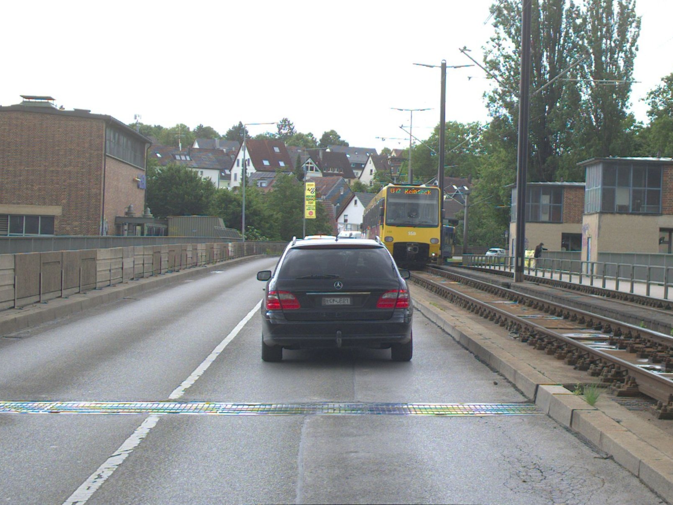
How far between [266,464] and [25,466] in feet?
5.06

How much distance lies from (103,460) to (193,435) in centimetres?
120

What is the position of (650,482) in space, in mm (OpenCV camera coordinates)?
(1874, 1361, 8581)

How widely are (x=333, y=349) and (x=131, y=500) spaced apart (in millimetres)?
7896

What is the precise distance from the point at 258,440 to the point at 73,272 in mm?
17905

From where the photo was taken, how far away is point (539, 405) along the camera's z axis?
12.9m

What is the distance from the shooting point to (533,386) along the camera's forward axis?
44.8 feet

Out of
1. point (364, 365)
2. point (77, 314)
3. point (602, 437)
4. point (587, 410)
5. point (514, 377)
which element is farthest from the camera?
point (77, 314)

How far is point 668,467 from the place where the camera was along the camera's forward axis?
27.5ft

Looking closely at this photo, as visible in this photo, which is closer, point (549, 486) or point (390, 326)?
point (549, 486)

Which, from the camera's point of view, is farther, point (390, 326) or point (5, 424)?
point (390, 326)

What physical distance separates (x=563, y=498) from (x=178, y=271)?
3868 centimetres

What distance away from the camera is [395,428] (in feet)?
36.4

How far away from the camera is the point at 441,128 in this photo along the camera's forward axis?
67.0 m

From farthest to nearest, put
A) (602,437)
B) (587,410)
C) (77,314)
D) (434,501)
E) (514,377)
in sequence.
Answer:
1. (77,314)
2. (514,377)
3. (587,410)
4. (602,437)
5. (434,501)

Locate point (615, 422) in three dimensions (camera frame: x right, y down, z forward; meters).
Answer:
(2.01, 1.22, 10.39)

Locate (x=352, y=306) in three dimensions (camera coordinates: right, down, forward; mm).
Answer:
(176, 586, 15767)

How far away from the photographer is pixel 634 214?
6497cm

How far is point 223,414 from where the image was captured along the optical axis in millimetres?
11884

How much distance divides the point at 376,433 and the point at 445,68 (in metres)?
57.2

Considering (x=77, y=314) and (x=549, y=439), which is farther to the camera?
(x=77, y=314)

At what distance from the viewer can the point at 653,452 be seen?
8.98m

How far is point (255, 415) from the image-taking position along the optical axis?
11.8 m
